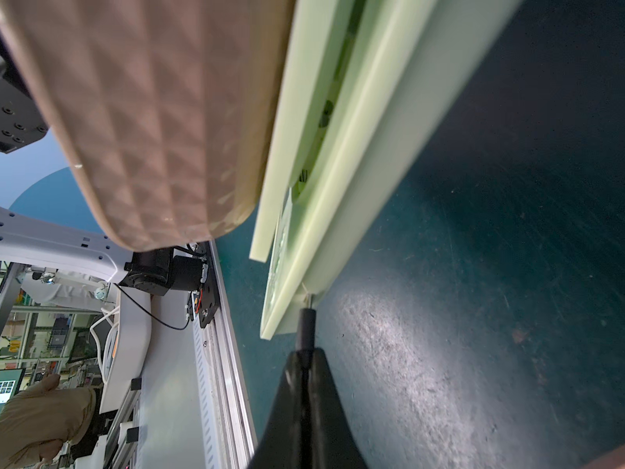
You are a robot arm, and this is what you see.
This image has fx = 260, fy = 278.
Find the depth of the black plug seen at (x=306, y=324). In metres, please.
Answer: Its depth is about 0.096 m.
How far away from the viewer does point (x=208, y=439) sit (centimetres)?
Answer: Close to 40.4 cm.
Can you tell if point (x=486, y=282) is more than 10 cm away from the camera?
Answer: yes
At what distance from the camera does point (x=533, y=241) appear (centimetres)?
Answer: Roughly 16.1 cm from the viewpoint.
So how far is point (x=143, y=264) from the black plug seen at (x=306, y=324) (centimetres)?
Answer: My estimate is 45.8 cm.
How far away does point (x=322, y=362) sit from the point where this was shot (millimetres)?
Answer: The camera is 88 mm from point (x=322, y=362).
